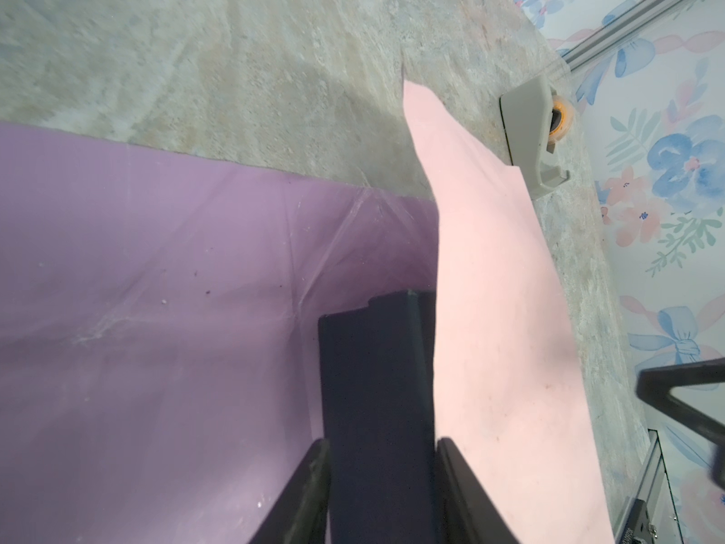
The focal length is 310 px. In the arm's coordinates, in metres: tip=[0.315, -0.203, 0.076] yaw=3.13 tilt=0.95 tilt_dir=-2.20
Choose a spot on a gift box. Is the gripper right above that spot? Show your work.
Gift box: at (376, 400)
Spot straight below the gripper: (292, 424)
Gap right in the picture ≈ 0.010 m
Gap up in the picture ≈ 0.013 m
Picture right, in the arm's axes = (cos(yaw), sin(yaw)) = (cos(3.13), sin(3.13)) = (-1.000, 0.012)
Picture up, in the arm's axes = (-sin(yaw), cos(yaw)) = (-0.012, -1.000)
Move = gap right * picture right + gap up * picture up = 0.010 * (-1.000, 0.012) + 0.013 * (-0.012, -1.000) = (-0.010, -0.013) m
New position = tip + move = (0.315, -0.203) + (-0.010, -0.013) = (0.305, -0.216) m
Distance to move = sqrt((-0.010)^2 + (-0.013)^2) = 0.016 m
Lined up (within 0.02 m)? 0.016 < 0.02, so yes
